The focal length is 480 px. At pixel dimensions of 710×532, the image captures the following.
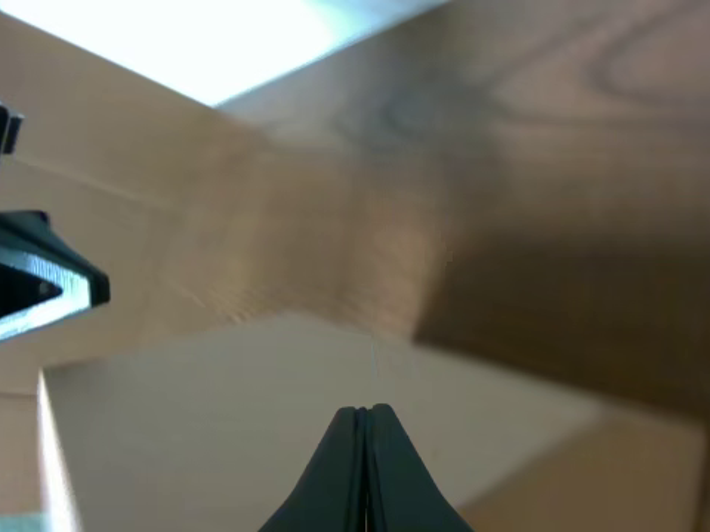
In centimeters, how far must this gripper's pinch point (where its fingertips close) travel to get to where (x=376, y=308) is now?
29.6

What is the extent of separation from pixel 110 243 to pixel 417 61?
692mm

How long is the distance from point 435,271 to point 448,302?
1.10 inches

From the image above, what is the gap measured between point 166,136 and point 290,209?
0.485 m

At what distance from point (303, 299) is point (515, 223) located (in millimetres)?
241

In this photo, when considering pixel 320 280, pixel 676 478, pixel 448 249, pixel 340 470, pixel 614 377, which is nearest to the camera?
pixel 340 470

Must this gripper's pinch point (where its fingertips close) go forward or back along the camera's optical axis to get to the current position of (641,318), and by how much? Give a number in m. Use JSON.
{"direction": "forward", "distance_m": 0.137}

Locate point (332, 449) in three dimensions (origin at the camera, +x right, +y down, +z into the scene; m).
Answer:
(-0.003, 0.028, 0.074)

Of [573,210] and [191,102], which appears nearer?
[573,210]

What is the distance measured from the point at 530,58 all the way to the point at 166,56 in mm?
615

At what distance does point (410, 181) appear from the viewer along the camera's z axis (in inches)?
15.43

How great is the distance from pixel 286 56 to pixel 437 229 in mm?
411

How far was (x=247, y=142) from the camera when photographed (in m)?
0.693

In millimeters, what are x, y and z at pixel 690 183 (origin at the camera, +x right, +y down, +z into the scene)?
(163, -40, 227)

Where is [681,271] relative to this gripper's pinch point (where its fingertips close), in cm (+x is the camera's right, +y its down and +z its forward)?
(15.3, -3.2, 12.7)

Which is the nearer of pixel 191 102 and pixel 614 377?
pixel 614 377

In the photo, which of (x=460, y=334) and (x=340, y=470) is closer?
(x=340, y=470)

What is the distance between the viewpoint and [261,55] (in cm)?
64.8

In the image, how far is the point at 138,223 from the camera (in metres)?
0.899

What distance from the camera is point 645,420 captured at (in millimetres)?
211

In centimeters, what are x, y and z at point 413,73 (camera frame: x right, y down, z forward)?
(5.2, -17.0, 42.1)

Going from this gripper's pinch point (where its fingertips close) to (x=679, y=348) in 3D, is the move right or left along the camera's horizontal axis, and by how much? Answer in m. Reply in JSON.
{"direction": "right", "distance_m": 0.147}

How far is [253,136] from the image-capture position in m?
0.684

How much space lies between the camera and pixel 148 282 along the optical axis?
3.024 ft

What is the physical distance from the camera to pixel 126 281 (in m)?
0.902

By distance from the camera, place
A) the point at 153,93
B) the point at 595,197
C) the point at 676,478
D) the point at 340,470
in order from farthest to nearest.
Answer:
the point at 153,93 > the point at 595,197 > the point at 676,478 > the point at 340,470

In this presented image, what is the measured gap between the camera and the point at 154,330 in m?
0.847
